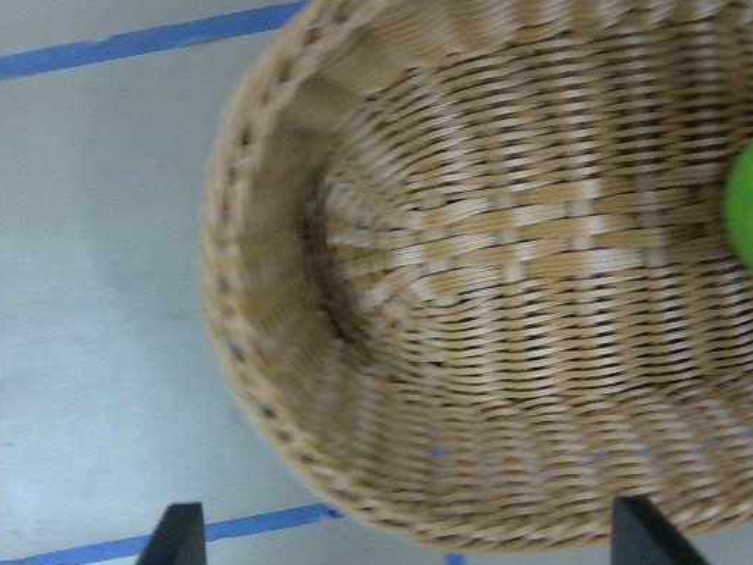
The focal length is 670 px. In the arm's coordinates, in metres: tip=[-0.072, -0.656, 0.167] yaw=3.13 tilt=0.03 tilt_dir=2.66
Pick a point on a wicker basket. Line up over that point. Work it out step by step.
Wicker basket: pixel (490, 320)
Spot straight below the gripper: (371, 356)
Offset right in the image ≈ 0.055 m
Offset up in the image ≈ 0.017 m
Image right, in the arm's axes = (cos(yaw), sin(yaw)) = (cos(3.13), sin(3.13)) = (-1.000, 0.012)
Image up, in the arm's axes = (-sin(yaw), cos(yaw)) = (-0.012, -1.000)
Move = offset right × image right + offset up × image up = 0.055 × (-1.000, 0.012) + 0.017 × (-0.012, -1.000) = (-0.055, -0.016) m
Target = tip + move = (-0.072, -0.656) + (-0.055, -0.016) = (-0.127, -0.672) m
Distance to move = √((-0.055)² + (-0.016)²) = 0.057 m
Already lined up (within 0.02 m)? 0.057 ≥ 0.02, so no
